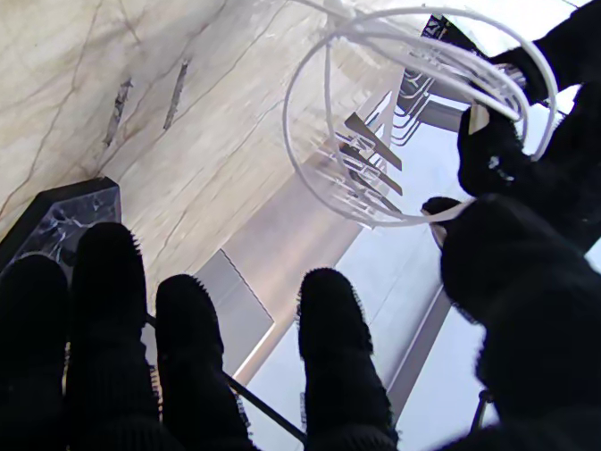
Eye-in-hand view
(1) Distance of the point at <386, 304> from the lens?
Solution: 75.8 cm.
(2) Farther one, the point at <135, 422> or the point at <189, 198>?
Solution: The point at <189, 198>.
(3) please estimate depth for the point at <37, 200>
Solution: 22.9 cm.
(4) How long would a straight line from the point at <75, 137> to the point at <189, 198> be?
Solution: 19.2 cm.
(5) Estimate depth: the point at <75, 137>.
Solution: 23.0 cm.
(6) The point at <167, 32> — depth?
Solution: 24.7 cm.
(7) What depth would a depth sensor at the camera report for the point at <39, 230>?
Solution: 22.9 cm.
